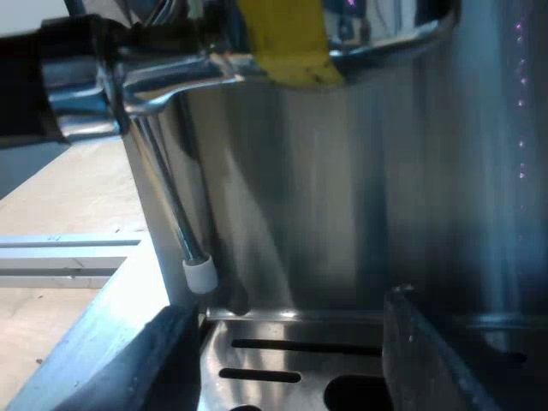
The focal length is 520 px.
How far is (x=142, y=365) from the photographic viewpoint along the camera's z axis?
91 millimetres

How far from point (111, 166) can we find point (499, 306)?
1.581ft

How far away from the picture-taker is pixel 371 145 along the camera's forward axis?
184 mm

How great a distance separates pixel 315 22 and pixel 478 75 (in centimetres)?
8.5

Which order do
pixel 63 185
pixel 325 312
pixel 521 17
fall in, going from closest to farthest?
1. pixel 521 17
2. pixel 325 312
3. pixel 63 185

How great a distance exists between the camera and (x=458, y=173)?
0.594 ft

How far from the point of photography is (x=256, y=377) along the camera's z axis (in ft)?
0.68

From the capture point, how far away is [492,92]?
0.540 feet

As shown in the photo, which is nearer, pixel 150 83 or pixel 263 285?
pixel 150 83

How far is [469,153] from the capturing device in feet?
0.58

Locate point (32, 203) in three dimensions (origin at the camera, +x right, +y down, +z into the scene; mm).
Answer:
(-257, -12, 545)

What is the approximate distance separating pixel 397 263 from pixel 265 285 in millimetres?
60

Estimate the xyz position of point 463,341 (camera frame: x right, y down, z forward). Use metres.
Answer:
(0.033, 0.023, 0.094)

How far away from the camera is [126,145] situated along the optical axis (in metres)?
0.21

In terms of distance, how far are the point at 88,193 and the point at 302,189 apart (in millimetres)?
398

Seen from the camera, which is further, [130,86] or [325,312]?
[325,312]

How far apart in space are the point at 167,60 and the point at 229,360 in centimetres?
14.1

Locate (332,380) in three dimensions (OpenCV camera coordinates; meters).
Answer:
(0.019, 0.062, 0.198)

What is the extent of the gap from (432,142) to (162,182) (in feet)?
0.34

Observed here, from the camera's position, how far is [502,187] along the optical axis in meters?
0.18

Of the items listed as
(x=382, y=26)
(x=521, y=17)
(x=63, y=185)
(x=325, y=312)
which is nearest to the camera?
(x=382, y=26)

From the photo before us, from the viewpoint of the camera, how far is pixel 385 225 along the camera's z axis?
0.20 meters

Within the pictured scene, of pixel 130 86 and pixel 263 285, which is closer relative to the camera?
pixel 130 86
